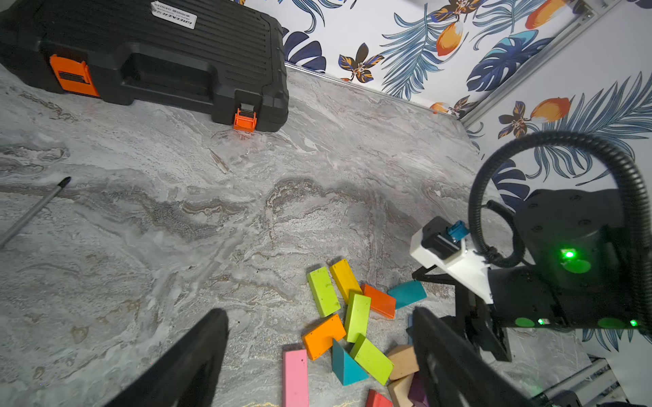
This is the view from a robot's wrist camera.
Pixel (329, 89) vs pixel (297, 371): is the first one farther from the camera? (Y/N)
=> Y
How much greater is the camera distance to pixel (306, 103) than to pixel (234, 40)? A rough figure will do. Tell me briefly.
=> I'd say 12 centimetres.
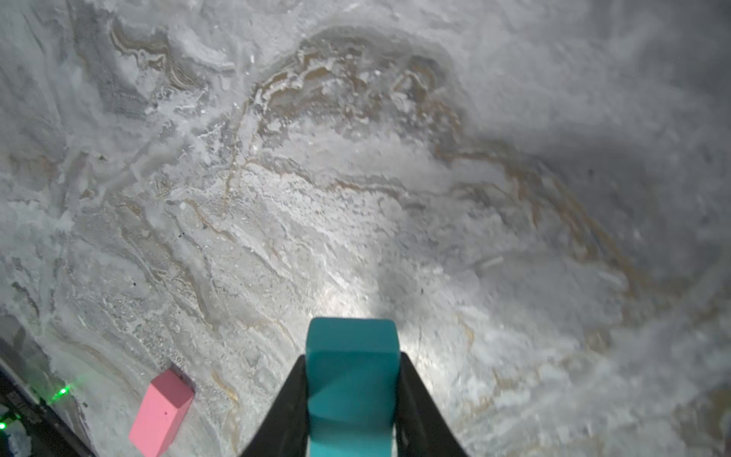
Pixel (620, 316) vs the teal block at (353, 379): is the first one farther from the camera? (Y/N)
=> Y
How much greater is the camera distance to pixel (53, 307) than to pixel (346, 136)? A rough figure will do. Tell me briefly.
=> I'd say 8 centimetres.
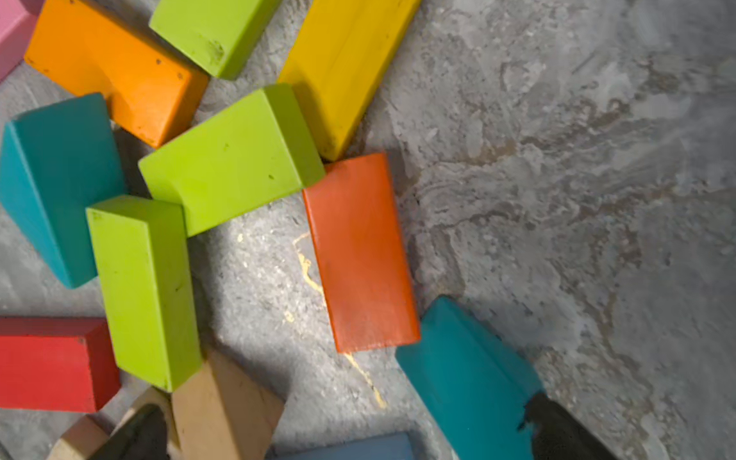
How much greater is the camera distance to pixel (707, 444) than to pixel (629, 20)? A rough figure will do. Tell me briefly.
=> I'd say 3 centimetres.
